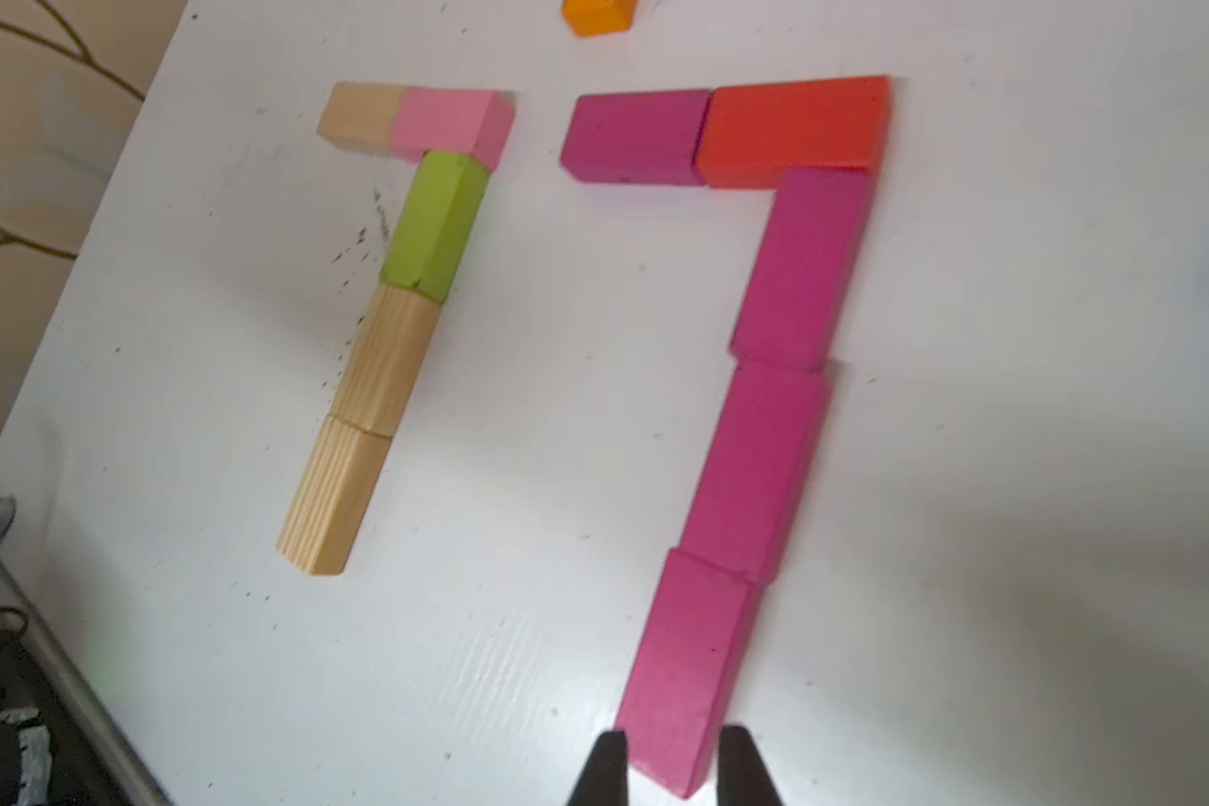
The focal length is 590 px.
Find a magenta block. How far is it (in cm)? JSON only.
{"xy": [689, 663], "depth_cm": 17.7}
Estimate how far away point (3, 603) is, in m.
0.369
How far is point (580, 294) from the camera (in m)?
0.237
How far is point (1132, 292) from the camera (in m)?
0.162
